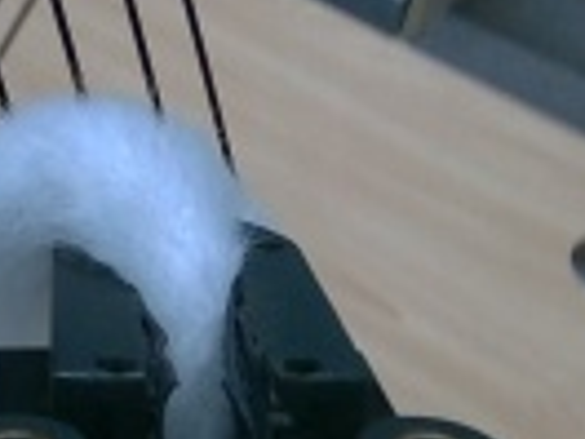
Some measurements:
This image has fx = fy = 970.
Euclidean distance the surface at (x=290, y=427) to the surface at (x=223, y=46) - 20 in
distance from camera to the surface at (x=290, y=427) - 3 in
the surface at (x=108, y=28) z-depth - 22 in
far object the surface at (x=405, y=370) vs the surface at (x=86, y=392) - the surface at (x=405, y=370)
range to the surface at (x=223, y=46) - 22 in
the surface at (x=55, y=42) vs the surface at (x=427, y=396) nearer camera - the surface at (x=427, y=396)
